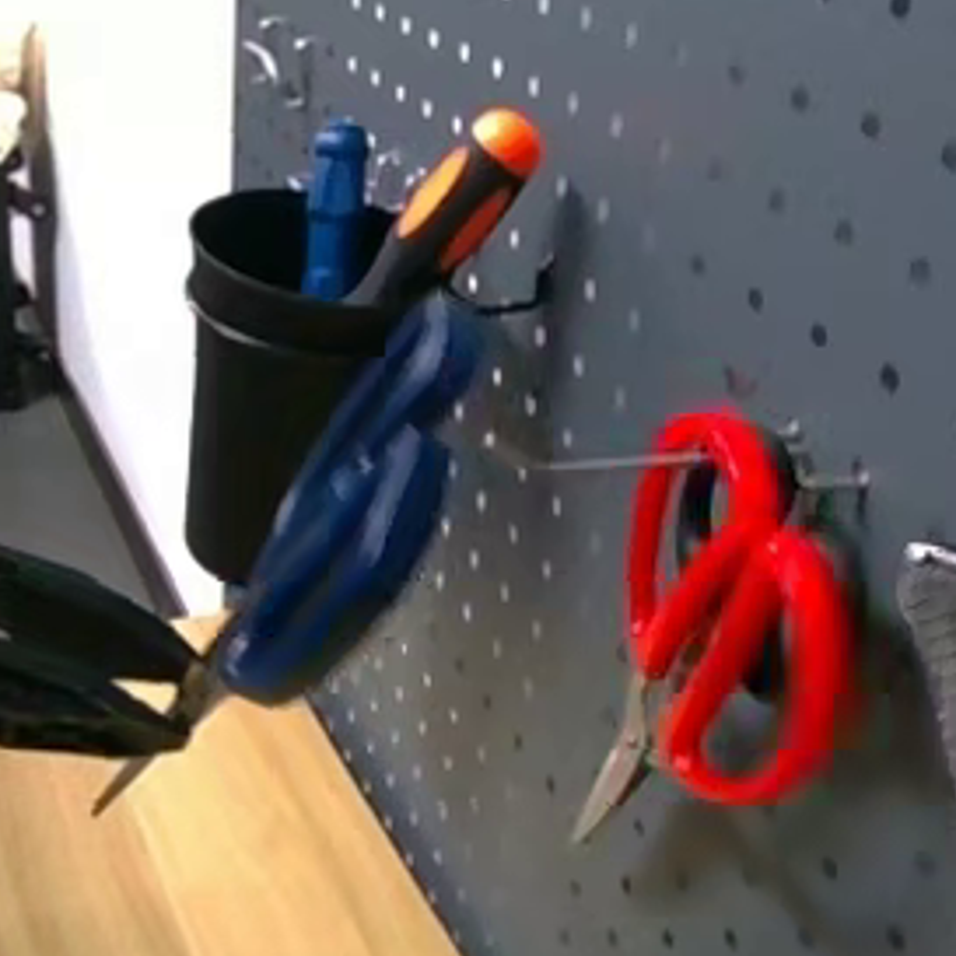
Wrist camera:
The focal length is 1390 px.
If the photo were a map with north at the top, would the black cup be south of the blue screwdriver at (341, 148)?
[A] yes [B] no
[A] yes

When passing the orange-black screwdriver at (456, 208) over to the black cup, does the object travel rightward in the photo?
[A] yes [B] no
[B] no

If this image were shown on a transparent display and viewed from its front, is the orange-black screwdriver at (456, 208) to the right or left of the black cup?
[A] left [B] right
[B] right

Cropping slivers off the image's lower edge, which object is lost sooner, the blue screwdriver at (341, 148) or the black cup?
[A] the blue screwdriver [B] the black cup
[B] the black cup

